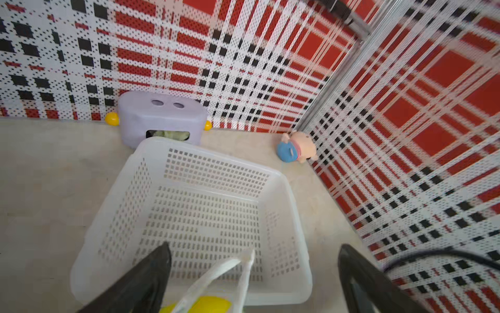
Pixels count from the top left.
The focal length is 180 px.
Robot self-check: advance 400 mm in gripper direction; still short of the white lattice basket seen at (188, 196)?
Answer: No
left or right for the white lattice basket
Answer: Left
